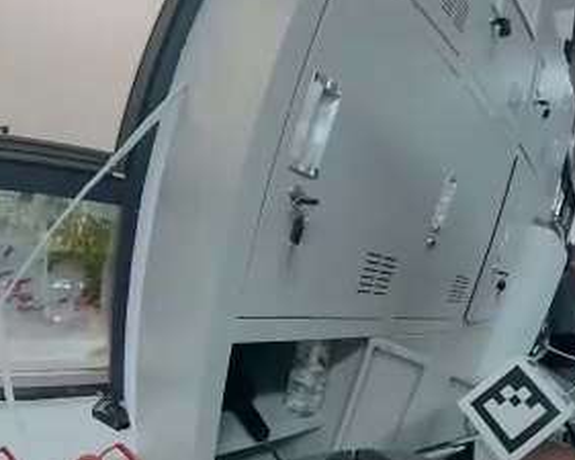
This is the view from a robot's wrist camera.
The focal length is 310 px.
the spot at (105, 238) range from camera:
0.95 m
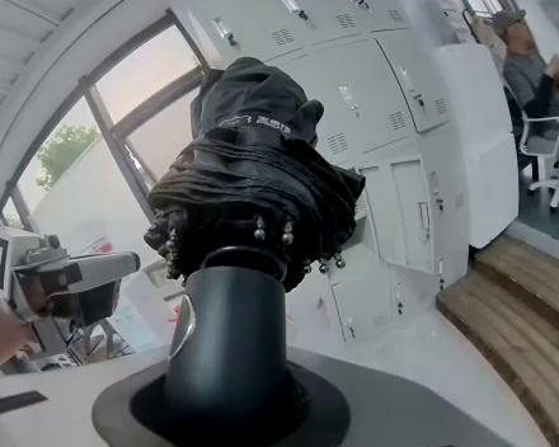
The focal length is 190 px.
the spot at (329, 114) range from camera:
0.70 m
